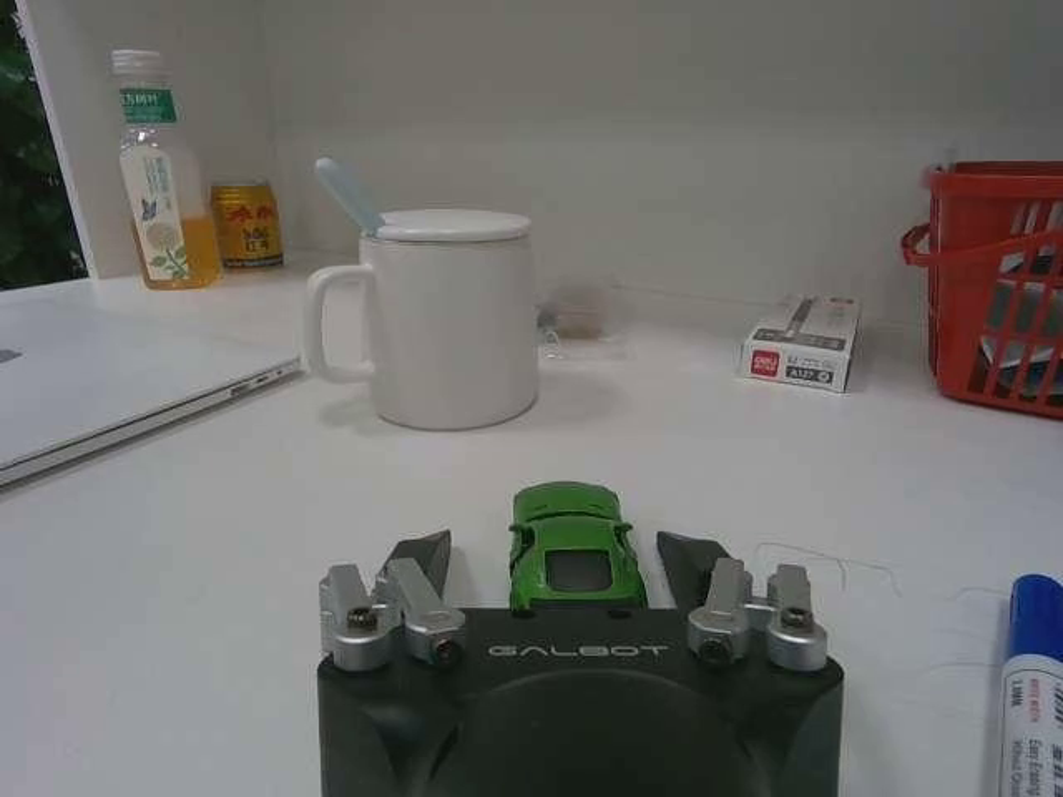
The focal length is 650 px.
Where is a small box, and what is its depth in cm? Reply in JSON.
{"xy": [801, 341], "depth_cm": 37.3}
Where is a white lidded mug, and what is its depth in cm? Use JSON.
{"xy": [444, 314], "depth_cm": 29.7}
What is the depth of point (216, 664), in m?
0.18
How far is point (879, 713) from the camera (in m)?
0.16
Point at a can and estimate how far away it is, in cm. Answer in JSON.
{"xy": [248, 224], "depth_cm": 65.8}
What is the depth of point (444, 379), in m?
0.31
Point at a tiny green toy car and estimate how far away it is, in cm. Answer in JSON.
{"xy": [575, 542], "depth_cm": 19.0}
